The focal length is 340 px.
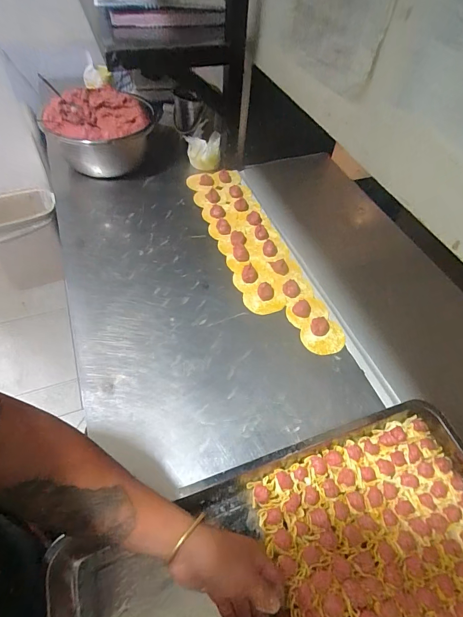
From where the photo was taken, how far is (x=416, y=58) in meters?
0.463

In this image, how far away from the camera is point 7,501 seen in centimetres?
31.0

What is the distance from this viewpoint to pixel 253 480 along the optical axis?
46.7cm

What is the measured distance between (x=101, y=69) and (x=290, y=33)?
67.5cm

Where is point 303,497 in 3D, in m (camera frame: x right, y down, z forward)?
(0.100, 0.261, 0.459)

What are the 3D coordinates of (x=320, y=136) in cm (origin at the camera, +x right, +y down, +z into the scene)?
(25.6, -49.5, 97.1)

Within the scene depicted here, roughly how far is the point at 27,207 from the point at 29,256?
0.215 meters

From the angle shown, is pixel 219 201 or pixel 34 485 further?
pixel 219 201

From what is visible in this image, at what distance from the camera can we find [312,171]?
109.1 cm

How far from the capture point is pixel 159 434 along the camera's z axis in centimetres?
52.5

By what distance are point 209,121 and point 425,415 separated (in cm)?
87.5

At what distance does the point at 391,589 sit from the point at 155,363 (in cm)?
45.2

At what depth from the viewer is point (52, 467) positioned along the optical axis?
0.325 metres

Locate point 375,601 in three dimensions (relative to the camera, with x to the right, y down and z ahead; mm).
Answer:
(173, 352, 399)

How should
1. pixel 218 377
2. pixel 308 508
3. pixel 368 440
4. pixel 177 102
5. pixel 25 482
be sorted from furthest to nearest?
1. pixel 177 102
2. pixel 218 377
3. pixel 368 440
4. pixel 308 508
5. pixel 25 482

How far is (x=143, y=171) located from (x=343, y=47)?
543 mm

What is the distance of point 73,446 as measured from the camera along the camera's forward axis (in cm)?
34.7

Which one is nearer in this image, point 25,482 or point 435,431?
point 25,482

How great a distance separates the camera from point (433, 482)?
48.3 cm

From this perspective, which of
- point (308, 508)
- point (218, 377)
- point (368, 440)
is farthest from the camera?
point (218, 377)

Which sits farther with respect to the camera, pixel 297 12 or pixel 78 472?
pixel 297 12

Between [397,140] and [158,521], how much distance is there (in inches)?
25.51

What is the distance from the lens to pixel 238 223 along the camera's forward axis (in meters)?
0.818
